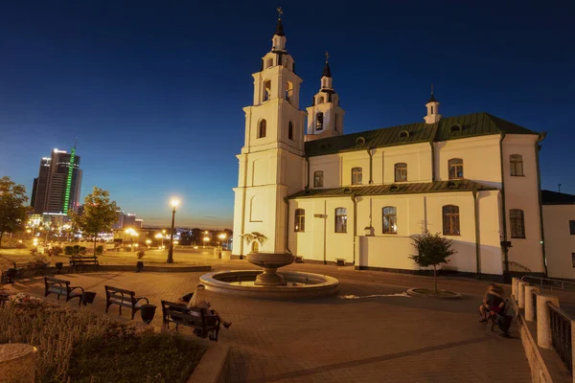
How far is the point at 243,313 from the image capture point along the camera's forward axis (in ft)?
34.1

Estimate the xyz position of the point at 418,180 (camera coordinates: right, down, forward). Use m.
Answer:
(12.35, -1.04, 29.59)

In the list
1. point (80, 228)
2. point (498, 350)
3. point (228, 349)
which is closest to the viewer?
point (228, 349)

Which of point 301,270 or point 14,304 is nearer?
point 14,304

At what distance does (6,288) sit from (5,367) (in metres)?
13.4

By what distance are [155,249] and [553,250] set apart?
1937 inches

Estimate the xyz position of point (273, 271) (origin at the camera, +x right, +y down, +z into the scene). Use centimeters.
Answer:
(-68, 394, 1542)

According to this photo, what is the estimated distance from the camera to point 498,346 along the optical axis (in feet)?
25.5

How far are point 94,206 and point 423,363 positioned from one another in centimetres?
3545

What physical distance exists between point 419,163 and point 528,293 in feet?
75.6

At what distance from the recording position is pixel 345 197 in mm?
30859

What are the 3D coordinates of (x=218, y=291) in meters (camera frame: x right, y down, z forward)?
(-2.96, 4.33, 13.55)

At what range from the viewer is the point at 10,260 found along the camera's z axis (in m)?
20.8

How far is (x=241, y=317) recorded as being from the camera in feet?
32.5

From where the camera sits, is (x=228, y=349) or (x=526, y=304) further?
(x=526, y=304)

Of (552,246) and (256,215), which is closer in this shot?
(552,246)

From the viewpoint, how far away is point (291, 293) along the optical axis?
1318 cm

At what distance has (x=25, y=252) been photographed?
31969 millimetres

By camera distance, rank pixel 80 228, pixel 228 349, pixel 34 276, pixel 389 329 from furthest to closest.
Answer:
pixel 80 228 > pixel 34 276 > pixel 389 329 > pixel 228 349

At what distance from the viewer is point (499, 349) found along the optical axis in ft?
24.6

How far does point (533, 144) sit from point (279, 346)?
94.0 feet

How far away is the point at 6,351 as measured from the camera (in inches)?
128

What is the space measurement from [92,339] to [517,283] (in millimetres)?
13481
